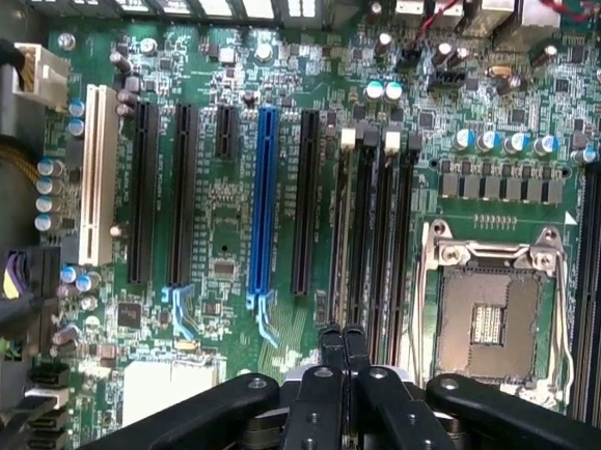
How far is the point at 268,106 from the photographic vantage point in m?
0.205

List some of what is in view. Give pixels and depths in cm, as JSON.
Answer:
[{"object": "motherboard", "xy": [238, 232], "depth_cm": 20.8}]

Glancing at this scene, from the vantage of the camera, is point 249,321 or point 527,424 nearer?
point 527,424

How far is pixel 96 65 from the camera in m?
0.207

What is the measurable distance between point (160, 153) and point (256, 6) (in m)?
0.085

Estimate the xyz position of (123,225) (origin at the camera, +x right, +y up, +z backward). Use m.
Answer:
(-0.088, 0.000, -0.204)

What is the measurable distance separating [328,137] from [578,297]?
0.491 feet

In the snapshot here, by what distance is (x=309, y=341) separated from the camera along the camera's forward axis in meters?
0.208

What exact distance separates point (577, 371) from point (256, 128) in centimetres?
20.3

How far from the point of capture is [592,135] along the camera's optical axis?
0.200 metres

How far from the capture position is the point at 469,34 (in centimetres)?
19.9

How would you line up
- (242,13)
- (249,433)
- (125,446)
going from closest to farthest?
(125,446) < (249,433) < (242,13)

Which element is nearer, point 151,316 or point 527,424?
point 527,424

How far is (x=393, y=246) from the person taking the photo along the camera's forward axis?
202mm

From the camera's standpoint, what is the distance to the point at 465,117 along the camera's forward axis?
202 millimetres

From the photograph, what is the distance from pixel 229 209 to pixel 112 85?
0.087m

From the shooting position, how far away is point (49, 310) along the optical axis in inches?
8.01

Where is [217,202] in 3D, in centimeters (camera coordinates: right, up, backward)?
(-4.2, 1.1, -20.8)
